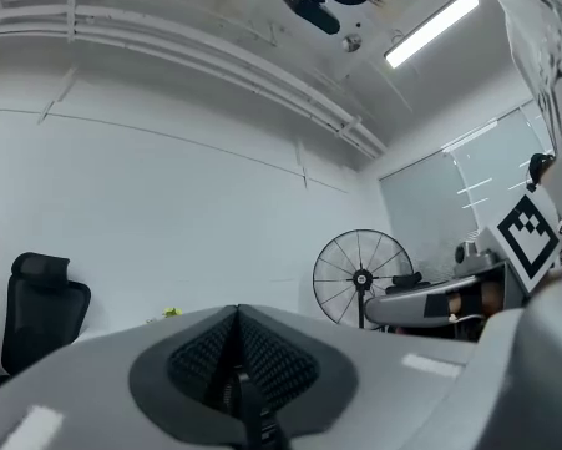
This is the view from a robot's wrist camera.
Question: Roughly how far is the surface at (217, 96) from the surface at (366, 195) in the actual scene?
Answer: about 2.68m

Question: Determine the distance from the surface at (345, 173) to the surface at (218, 84).
Answer: about 2.26m

Question: Could you check if the surface at (338, 166) is closer to the camera than 5m? (Y/N)
Answer: Y

Question: Which is nearest the camera out of the surface at (218, 84) and the surface at (345, 173)?
Answer: the surface at (218, 84)

Question: How far off is the surface at (366, 195) from whoever took this picture?
Answer: about 3.09m

Question: The surface at (234, 234) — depth?
Answer: about 1.41m

